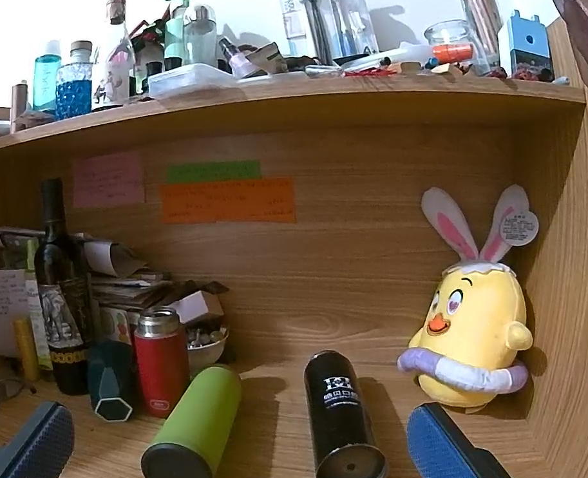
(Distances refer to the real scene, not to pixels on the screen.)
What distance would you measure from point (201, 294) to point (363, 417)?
296 millimetres

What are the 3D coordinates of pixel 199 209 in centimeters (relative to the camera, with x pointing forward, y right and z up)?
(59.2, -14.2, 4.6)

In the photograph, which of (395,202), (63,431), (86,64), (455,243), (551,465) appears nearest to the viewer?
(63,431)

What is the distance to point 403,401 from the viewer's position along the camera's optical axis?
46.8cm

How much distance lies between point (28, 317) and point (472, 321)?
23.41 inches

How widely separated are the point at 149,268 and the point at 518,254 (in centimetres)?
56.2

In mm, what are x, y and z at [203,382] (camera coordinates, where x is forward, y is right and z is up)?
(401, -97, -155)

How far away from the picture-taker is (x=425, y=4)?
1.678 ft

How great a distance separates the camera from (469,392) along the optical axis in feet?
1.27

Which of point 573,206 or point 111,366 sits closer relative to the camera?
point 573,206

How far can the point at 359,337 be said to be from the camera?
1.905 feet

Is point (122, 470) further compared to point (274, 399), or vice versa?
point (274, 399)

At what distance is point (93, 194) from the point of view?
2.020ft

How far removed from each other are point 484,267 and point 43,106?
2.074ft

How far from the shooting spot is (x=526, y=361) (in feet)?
1.39

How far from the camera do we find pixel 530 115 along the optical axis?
0.38 m

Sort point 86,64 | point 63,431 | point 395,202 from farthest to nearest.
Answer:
point 395,202, point 86,64, point 63,431

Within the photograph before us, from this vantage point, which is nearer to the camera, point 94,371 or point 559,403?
point 559,403

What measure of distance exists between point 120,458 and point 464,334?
0.40 metres

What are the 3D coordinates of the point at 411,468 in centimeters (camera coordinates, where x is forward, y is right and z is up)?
(33.6, 12.5, -22.1)

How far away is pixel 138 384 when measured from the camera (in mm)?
432

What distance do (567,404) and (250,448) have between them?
33.9cm

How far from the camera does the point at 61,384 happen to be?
1.473ft
